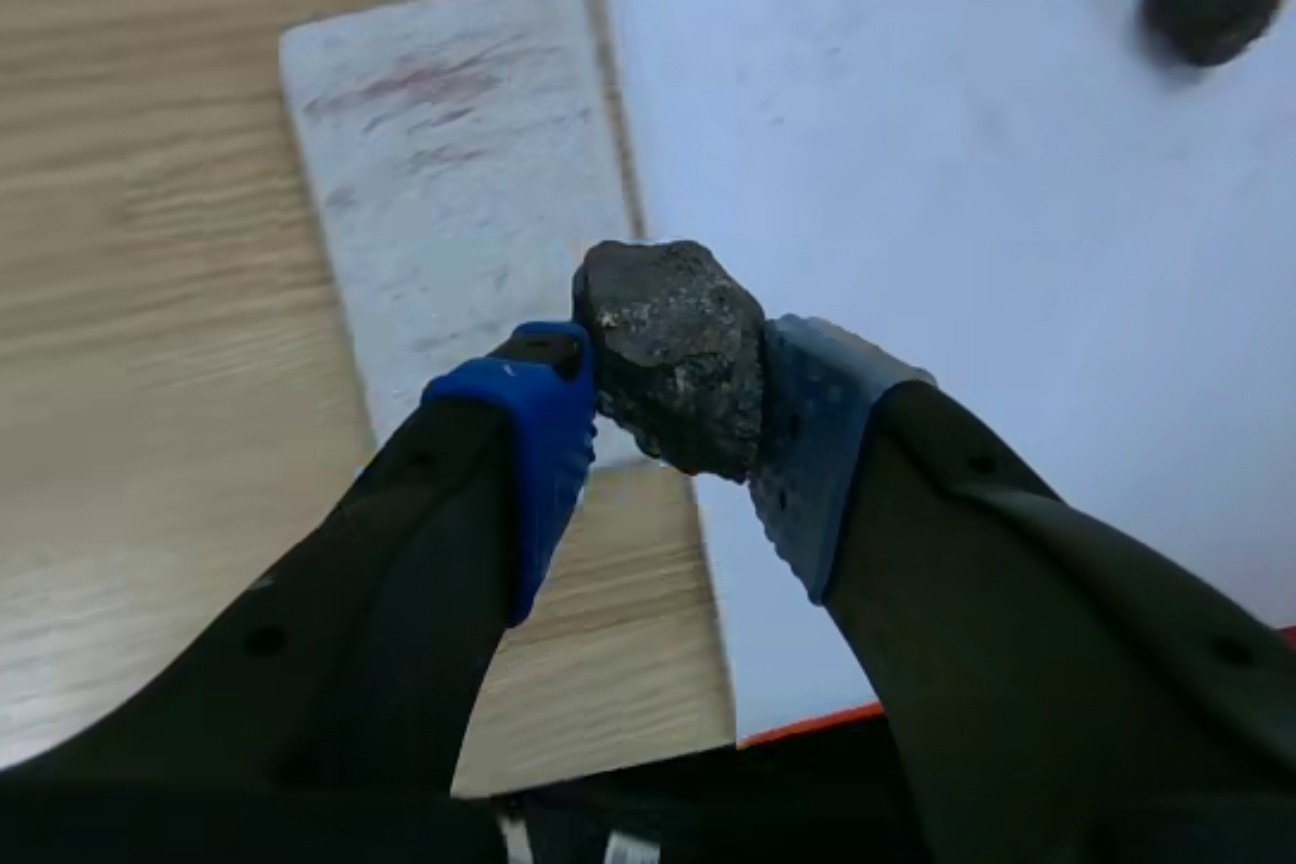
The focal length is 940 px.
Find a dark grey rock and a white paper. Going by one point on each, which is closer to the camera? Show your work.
Dark grey rock: at (675, 329), depth: about 12.3 cm
White paper: at (899, 96), depth: about 19.9 cm
Comparison: 12.3 < 19.9
Answer: dark grey rock
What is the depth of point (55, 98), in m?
0.188
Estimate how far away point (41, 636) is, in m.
0.206
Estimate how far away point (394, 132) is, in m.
0.181
